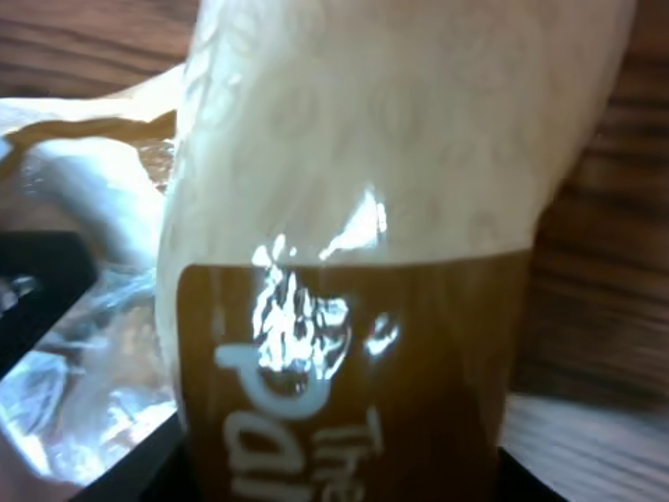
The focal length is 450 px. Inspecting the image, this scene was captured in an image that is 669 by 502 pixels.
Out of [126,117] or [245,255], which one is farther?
[126,117]

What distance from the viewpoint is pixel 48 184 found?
4.52 inches

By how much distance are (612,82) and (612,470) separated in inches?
2.96

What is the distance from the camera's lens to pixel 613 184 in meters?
0.073

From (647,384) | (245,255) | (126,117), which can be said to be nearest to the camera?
(245,255)

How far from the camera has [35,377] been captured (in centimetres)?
12.6

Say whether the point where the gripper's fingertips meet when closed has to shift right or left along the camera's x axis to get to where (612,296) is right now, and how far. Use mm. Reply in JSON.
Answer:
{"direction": "right", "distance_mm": 51}

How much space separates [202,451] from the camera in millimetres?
63

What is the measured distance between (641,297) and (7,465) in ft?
1.193

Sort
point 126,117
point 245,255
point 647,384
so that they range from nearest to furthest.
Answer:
point 245,255
point 647,384
point 126,117

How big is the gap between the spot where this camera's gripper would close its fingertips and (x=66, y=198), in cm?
8.5

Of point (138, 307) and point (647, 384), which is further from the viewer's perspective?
point (138, 307)

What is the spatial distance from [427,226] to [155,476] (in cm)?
4.9

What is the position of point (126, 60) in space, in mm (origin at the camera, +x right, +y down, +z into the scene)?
(-52, -48, 111)

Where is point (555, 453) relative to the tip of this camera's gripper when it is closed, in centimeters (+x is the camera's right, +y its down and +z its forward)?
(4.9, 0.9, 0.2)

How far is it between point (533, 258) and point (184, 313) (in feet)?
0.202

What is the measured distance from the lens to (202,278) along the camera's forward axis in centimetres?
6.2

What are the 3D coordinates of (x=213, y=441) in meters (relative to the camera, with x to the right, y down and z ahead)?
(-0.017, 0.026, 0.062)

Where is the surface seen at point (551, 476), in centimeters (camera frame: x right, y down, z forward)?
(4.7, 4.9, 9.9)

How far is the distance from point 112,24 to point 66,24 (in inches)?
0.71

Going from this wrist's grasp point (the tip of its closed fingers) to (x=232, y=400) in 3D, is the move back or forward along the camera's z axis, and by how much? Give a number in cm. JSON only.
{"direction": "back", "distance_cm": 3.4}

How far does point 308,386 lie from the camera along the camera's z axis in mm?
58

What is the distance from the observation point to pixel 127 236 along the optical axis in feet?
0.375

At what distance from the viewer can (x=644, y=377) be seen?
3.23 inches

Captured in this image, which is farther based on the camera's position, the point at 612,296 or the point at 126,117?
the point at 126,117

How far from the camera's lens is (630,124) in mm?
69

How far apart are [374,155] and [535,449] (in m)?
0.079
